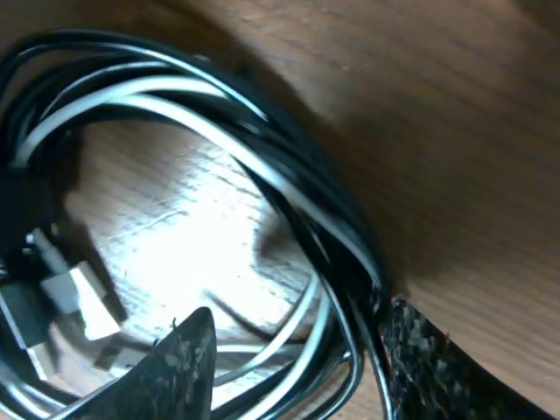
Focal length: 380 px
[request] to point at the wood grain how must the gripper move in left right and up down
Use inches.
[reply] 1.9 in right, 2.2 in up.
[request] I need the approach-axis distance from the fingertips to the wood grain. Use inches.
[reply] Around 1.0 in.
